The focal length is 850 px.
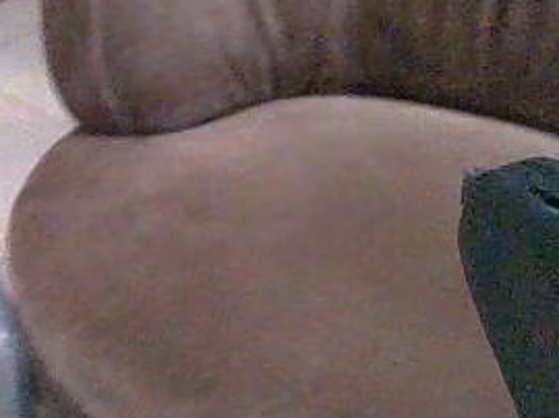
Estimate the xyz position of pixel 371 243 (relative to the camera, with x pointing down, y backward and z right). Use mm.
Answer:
(26, -702, 71)

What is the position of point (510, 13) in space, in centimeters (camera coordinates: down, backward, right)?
(-19.1, -85.3, 22.1)

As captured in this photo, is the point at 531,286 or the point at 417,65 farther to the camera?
the point at 417,65

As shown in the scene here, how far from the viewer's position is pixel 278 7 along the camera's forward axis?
0.88 metres

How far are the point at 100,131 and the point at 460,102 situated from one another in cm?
37.6

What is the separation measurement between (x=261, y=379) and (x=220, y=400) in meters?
0.03

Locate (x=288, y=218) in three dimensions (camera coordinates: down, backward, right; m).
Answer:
(0.007, -0.722, 0.006)

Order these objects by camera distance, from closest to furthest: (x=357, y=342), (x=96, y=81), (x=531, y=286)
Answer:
(x=531, y=286)
(x=357, y=342)
(x=96, y=81)

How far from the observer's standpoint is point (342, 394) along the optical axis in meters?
0.59

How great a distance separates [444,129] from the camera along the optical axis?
2.887ft

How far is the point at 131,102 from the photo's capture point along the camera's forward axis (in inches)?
32.99

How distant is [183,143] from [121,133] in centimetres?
7.0

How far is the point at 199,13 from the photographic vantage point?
2.747 ft

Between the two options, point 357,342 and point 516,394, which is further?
point 357,342

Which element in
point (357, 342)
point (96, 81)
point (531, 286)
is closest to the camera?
point (531, 286)

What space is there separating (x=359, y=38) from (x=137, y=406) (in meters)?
0.48

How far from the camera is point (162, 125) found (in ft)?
2.83

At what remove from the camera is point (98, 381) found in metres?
0.63

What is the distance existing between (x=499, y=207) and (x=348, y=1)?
0.83m

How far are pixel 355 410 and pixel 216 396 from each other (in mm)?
94

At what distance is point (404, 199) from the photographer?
0.76m

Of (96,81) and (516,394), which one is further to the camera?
(96,81)

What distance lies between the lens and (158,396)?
0.61 metres
